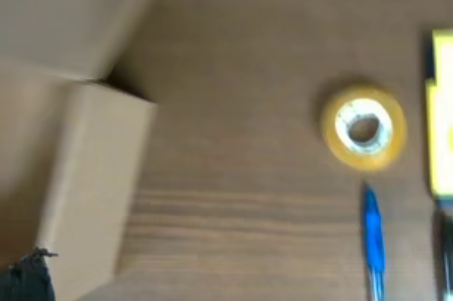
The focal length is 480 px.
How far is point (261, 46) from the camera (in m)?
0.357
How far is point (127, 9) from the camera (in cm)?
29.2
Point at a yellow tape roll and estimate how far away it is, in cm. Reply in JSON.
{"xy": [361, 103], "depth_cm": 32.8}
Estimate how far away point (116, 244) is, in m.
0.348
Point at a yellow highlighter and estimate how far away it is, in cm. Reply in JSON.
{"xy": [449, 149], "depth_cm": 32.3}
